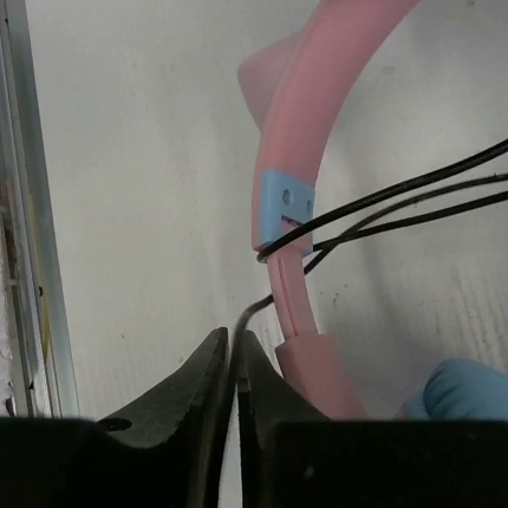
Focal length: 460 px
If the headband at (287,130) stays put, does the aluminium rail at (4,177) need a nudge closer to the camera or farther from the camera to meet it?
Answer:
closer
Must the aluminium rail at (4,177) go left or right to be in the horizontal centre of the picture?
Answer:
right
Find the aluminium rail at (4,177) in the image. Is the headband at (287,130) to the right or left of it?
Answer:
right
